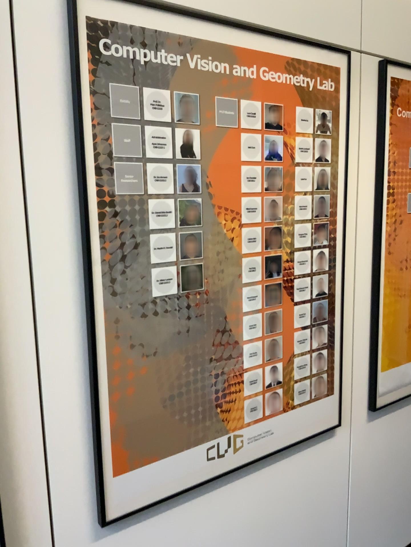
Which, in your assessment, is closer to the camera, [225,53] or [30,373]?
[30,373]

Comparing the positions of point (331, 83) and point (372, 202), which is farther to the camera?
point (372, 202)

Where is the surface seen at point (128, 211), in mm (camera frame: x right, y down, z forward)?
(-186, -137, 1123)

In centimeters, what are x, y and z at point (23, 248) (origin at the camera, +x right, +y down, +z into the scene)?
(-40, -4, 101)

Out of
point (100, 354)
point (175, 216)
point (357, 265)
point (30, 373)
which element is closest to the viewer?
point (30, 373)

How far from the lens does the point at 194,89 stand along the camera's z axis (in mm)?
1188

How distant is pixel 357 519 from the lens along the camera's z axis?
185cm

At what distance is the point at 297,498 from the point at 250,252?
93 centimetres

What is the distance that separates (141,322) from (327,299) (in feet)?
2.30

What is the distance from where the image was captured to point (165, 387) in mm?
1239

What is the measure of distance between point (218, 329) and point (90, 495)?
1.79ft

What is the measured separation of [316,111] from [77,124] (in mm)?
775

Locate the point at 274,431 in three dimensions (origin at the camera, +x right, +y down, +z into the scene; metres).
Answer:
(0.23, 0.53, 1.49)

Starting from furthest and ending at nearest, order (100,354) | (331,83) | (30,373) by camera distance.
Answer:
(331,83), (100,354), (30,373)

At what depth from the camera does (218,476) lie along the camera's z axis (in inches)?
55.1

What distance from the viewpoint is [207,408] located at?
4.36 ft

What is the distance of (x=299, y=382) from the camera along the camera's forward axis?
1527mm

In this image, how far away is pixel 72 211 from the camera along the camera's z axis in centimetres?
107

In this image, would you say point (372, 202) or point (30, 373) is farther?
point (372, 202)

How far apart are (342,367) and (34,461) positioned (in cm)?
108

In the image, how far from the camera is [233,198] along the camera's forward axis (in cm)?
129

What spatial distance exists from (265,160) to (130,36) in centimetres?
50

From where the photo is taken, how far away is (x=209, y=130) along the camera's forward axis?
1225 mm
